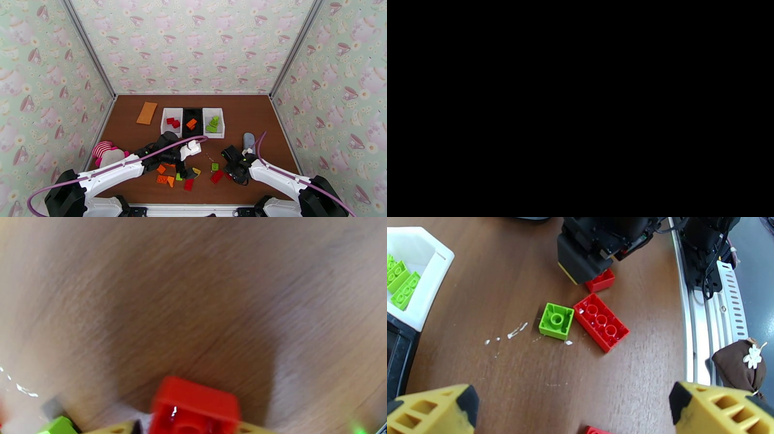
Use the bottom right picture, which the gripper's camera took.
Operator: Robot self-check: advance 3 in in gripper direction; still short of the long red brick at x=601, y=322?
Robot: yes
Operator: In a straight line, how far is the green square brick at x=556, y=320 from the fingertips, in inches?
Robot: 6.6
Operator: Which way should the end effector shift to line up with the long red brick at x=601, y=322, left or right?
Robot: right
